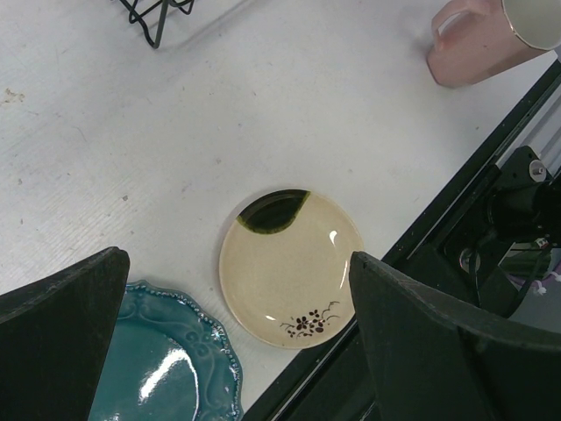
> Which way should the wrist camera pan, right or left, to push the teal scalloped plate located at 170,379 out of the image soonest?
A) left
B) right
B
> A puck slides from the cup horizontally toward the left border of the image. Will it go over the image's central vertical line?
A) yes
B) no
A
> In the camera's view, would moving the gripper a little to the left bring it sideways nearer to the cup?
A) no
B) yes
A
